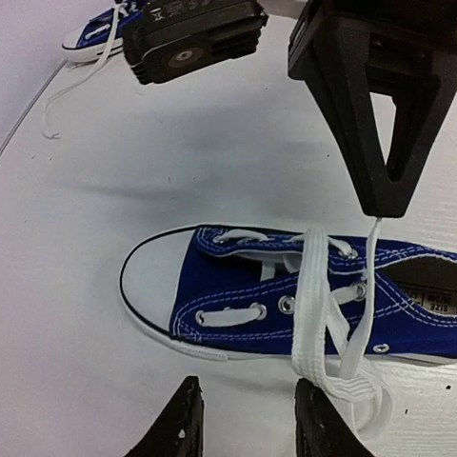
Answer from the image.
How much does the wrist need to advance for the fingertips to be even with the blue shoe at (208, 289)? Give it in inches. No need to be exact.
3 inches.
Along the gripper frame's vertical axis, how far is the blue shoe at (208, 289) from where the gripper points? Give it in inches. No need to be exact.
1 inch down.
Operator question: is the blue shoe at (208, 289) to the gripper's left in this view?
Yes.
